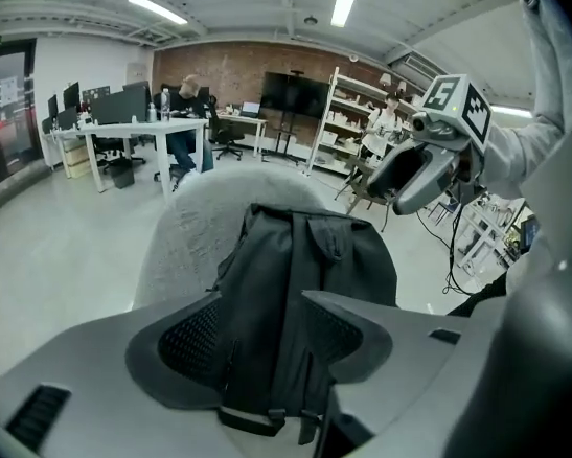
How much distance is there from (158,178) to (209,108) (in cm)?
150.1

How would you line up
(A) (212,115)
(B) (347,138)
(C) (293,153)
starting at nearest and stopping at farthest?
(A) (212,115), (B) (347,138), (C) (293,153)

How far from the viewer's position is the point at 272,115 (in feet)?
9.444

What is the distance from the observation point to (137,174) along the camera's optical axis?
5.007 feet

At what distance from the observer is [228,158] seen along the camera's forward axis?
2.547m

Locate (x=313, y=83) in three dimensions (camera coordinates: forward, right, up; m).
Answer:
(2.172, 0.570, 2.601)

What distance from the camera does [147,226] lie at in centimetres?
101.0

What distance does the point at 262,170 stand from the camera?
0.218m

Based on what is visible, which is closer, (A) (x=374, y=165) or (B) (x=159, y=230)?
(B) (x=159, y=230)

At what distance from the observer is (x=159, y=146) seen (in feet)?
2.561

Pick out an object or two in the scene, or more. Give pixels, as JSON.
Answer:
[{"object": "bag", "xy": [296, 292]}]

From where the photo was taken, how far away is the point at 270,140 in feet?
10.560

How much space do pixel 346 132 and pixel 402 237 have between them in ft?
7.621

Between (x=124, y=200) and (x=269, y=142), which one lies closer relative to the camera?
(x=124, y=200)

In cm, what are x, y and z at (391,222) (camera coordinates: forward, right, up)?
(207.2, 150.9, 7.4)

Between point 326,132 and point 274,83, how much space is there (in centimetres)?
134.7

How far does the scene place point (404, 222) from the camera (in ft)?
7.256

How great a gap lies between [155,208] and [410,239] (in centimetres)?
295.5
